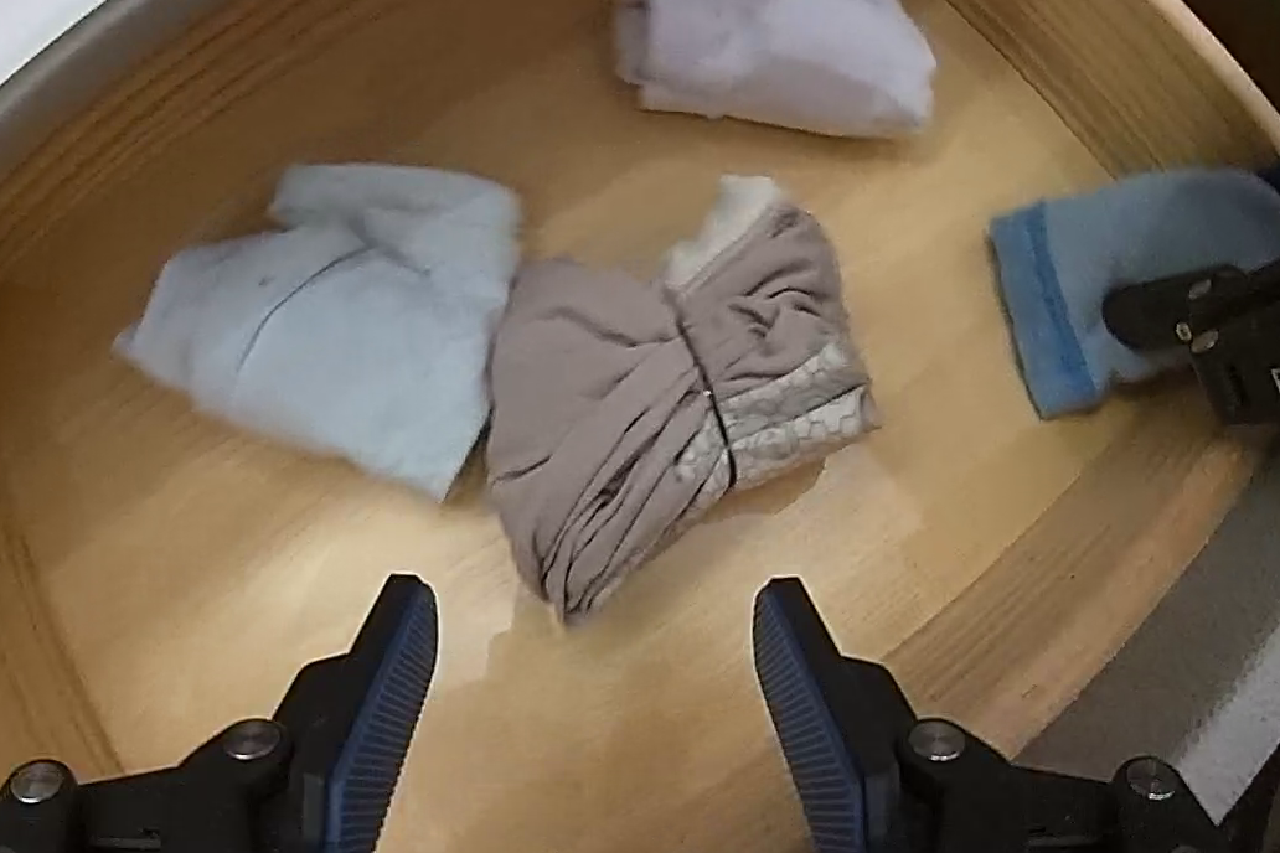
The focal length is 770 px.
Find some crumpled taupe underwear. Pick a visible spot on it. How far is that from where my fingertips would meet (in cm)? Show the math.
Where the fingertips would meet: at (592, 585), depth ~ 13.1 cm
Crumpled taupe underwear: at (667, 386), depth ~ 15.4 cm
Ahead = object depth - fingertip depth = 15.4 - 13.1 = 2.3 cm
Right of the fingertips ~ 1.5 cm
Down from the fingertips ~ -3.5 cm
Distance = sqrt(ahead**2 + right**2 + down**2) = sqrt(2.3**2 + 1.5**2 + (-3.5)**2) = 4.4 cm
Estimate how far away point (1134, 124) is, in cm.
19.3
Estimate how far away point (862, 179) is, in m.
0.21
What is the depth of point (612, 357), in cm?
15.9
